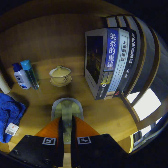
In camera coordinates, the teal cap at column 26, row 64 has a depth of 0.194 metres.
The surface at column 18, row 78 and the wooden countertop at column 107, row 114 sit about 0.354 metres from each other.
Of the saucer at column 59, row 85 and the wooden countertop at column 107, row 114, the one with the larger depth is the saucer.
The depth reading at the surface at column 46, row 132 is 0.070 metres.
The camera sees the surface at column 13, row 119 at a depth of 0.110 metres.
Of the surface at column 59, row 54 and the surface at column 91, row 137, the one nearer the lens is the surface at column 91, row 137.
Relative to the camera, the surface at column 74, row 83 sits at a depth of 0.326 metres.
